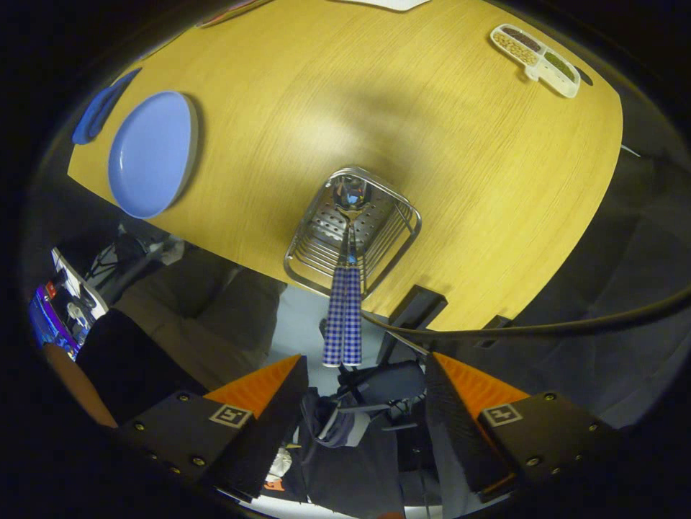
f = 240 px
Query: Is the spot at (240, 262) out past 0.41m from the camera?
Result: No
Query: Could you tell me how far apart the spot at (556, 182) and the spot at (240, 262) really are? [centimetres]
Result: 44.8cm
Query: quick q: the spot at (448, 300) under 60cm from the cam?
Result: Yes
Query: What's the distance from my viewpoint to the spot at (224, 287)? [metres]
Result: 0.524m
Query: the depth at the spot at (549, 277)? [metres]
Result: 0.278m
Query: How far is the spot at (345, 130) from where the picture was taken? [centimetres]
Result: 20.7cm
